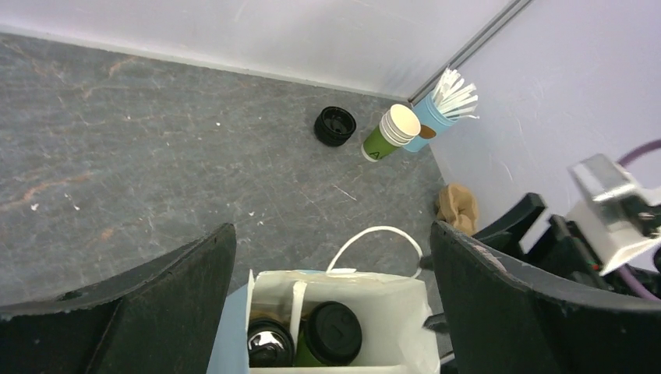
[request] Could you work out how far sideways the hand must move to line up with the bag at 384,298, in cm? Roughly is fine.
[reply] 7 centimeters right
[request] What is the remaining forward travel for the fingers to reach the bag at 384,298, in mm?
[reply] Roughly 97 millimeters
